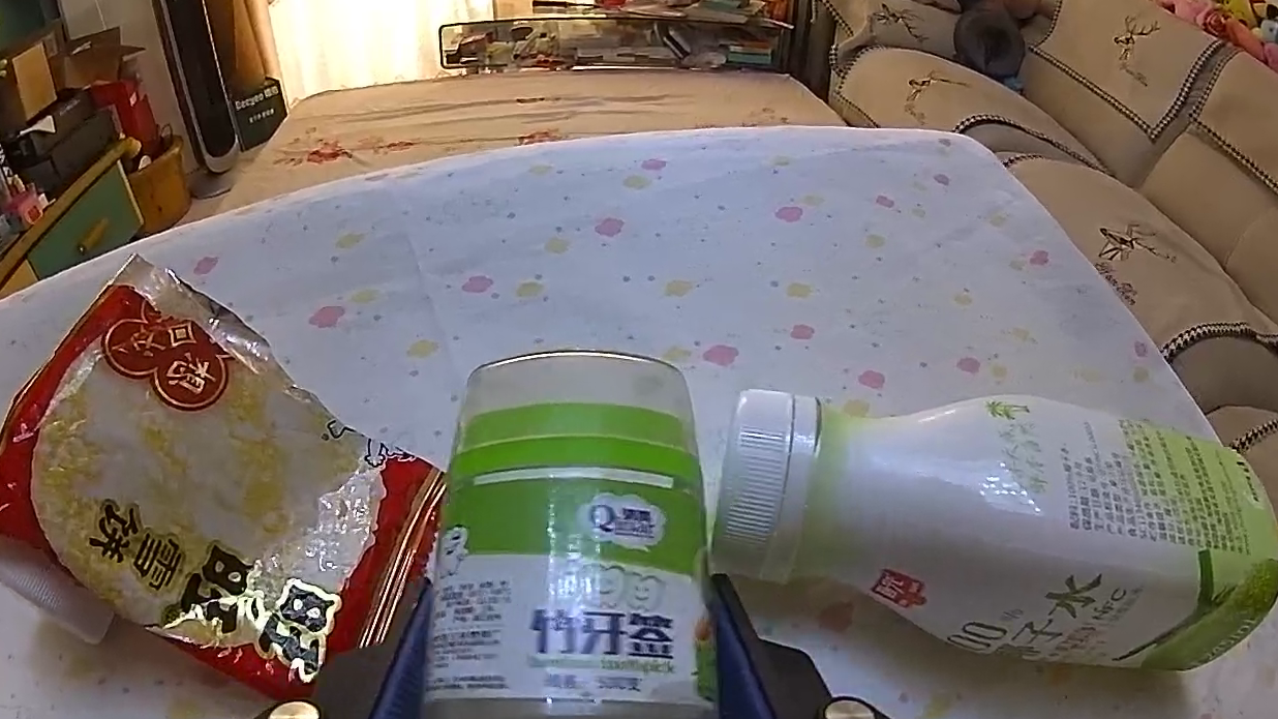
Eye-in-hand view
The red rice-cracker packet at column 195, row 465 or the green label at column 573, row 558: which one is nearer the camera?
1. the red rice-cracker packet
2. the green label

2.

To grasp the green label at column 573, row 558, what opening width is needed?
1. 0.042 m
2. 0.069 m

1.

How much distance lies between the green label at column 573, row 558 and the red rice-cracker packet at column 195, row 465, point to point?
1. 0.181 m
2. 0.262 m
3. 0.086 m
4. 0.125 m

3.

